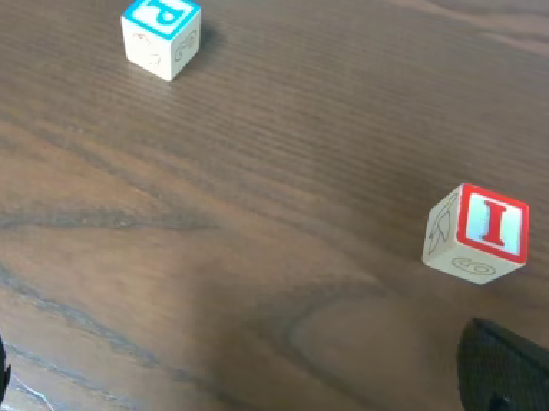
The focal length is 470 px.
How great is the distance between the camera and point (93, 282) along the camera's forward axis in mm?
192

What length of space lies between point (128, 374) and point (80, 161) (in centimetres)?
10.0

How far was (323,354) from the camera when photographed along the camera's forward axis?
19.8 centimetres

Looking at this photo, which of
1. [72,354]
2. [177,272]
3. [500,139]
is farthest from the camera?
[500,139]

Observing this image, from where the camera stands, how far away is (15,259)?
18.9 cm

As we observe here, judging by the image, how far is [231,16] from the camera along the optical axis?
0.881 ft

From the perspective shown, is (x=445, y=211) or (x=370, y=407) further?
(x=445, y=211)

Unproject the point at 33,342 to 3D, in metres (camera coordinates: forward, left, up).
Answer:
(0.178, 0.096, -0.055)

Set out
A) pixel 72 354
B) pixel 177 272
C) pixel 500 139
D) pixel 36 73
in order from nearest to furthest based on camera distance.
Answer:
pixel 72 354 → pixel 177 272 → pixel 36 73 → pixel 500 139

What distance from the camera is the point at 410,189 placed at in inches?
9.45

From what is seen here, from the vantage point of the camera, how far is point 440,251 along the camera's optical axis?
21.0 cm

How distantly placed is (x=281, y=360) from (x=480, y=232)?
97 mm

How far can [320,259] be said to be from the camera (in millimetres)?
216

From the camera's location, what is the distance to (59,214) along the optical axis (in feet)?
0.66

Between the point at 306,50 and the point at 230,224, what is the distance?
0.384 ft

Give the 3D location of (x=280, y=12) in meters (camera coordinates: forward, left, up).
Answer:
(0.277, -0.003, 0.116)

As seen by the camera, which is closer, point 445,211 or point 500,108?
point 445,211

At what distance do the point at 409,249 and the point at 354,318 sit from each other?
44 mm

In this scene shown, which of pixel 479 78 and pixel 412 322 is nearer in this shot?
pixel 412 322

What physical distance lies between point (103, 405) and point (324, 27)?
0.23m

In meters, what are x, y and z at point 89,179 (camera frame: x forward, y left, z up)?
(0.211, 0.087, 0.012)

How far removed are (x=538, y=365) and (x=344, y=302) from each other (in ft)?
0.43

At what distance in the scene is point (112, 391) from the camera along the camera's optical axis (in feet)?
0.58
